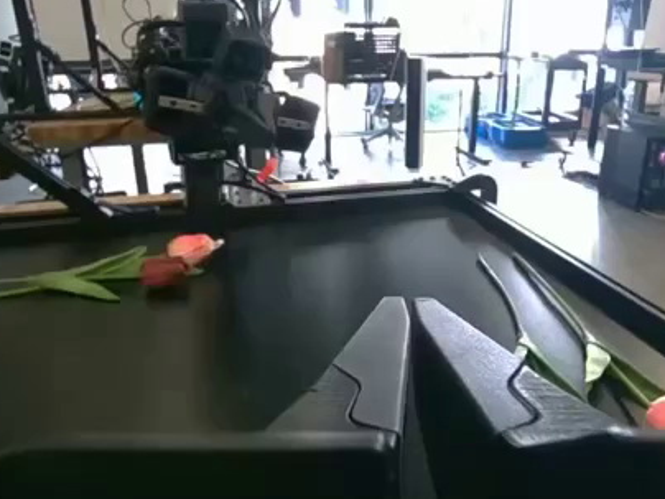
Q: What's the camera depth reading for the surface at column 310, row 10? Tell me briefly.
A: From the viewpoint of this photo, the surface at column 310, row 10 is 4573 millimetres away.
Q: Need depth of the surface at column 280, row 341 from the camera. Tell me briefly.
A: Along the camera's viewing axis, the surface at column 280, row 341 is 449 millimetres out.
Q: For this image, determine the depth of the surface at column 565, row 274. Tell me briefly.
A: The distance between the lens and the surface at column 565, row 274 is 540 millimetres.
